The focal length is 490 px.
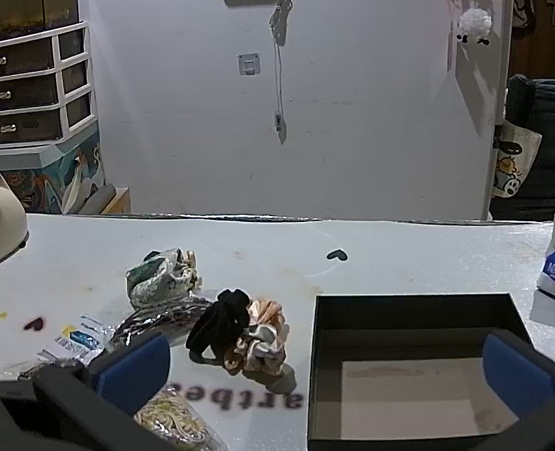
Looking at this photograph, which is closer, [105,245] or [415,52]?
[105,245]

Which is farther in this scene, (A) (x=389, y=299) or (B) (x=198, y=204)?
(B) (x=198, y=204)

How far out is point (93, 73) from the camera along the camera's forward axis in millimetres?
1308

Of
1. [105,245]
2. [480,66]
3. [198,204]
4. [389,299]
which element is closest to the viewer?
[389,299]

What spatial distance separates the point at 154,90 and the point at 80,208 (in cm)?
39.4

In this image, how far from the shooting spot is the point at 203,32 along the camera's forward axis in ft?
4.000

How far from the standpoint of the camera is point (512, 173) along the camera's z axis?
1.317 m

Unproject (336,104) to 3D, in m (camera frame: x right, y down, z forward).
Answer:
(0.156, -0.325, 1.263)

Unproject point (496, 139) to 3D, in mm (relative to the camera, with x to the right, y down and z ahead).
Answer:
(624, -245, 1273)

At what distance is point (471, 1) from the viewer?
105.8cm

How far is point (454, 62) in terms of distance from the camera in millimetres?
1154

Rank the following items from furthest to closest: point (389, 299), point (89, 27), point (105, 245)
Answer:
point (89, 27) → point (105, 245) → point (389, 299)

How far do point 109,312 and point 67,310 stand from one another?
0.199 feet

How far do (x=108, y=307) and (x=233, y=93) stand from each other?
848 mm

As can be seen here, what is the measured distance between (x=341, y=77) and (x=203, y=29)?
1.286 feet

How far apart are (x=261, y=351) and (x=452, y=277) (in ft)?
0.939

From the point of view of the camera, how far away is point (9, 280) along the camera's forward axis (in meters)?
0.640

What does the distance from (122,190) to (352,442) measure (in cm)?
129.8

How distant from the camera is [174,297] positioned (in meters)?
0.564

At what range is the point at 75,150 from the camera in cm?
126.6

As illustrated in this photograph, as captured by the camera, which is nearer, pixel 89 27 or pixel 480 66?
pixel 480 66

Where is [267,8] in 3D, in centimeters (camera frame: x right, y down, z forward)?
(-3.7, -55.9, 116.6)

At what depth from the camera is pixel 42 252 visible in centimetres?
70.5
